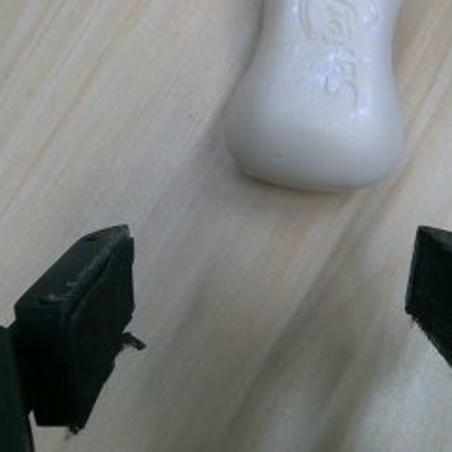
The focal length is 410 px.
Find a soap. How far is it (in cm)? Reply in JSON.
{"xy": [321, 89], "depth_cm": 10.9}
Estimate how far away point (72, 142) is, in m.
0.144
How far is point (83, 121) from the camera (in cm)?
14.5
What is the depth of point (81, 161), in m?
0.143
